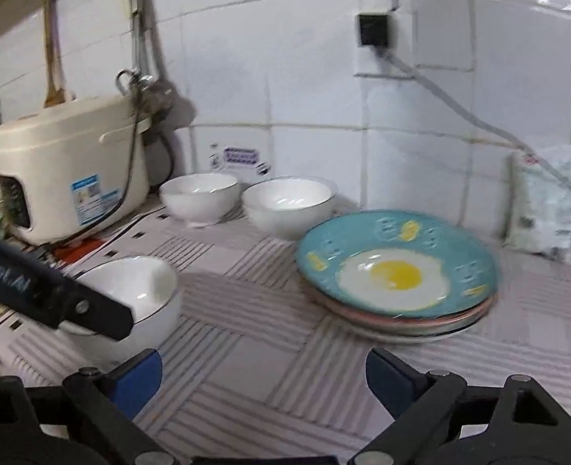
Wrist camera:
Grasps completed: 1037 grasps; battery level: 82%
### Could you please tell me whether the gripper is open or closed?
It is open

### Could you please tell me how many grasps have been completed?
1037 grasps have been completed.

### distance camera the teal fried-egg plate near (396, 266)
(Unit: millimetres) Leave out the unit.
375

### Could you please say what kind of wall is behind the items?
A white tiled wall

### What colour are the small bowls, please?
White

